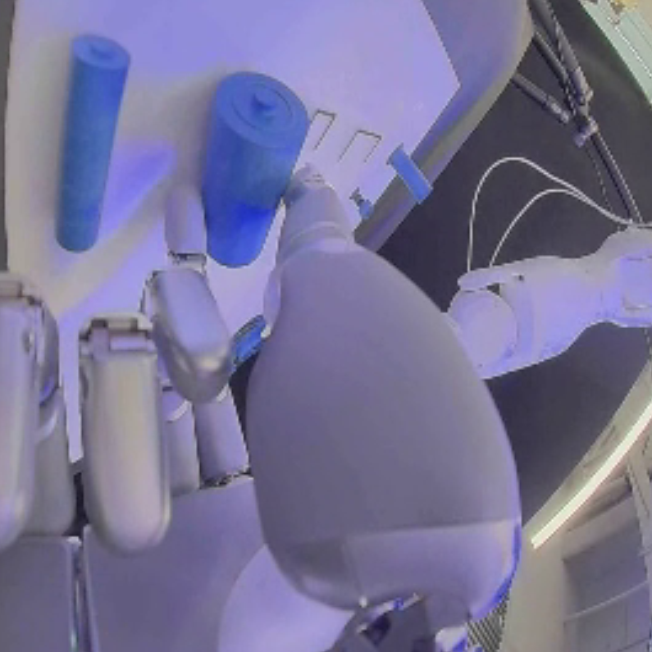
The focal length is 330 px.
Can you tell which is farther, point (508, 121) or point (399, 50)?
point (508, 121)

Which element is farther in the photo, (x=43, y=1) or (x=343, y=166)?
(x=343, y=166)

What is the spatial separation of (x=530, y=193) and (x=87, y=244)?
0.82 metres

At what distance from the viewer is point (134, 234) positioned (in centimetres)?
11.2

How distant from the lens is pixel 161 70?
0.07 m

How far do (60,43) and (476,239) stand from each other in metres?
0.81

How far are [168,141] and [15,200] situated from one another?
0.05 metres

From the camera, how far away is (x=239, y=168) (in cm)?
9.6

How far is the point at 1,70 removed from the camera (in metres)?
0.04

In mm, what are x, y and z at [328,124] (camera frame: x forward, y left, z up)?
(143, -3, 74)

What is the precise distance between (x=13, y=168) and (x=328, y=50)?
123mm

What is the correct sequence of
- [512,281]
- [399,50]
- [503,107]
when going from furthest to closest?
1. [503,107]
2. [512,281]
3. [399,50]

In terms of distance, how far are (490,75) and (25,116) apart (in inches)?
21.82

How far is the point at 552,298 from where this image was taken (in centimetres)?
39.8

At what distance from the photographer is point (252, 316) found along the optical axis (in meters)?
0.34

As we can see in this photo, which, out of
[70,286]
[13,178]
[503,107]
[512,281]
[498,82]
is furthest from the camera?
[503,107]

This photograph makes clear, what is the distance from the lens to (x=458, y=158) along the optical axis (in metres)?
0.70

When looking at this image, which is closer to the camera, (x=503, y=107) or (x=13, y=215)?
(x=13, y=215)

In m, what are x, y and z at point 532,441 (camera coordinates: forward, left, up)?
(1.010, -0.703, -0.315)

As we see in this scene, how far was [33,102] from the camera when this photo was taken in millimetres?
49

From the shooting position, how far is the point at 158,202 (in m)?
0.11

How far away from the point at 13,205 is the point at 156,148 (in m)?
0.05

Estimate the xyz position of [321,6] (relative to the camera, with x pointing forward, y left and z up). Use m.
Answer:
(0.100, -0.003, 0.094)
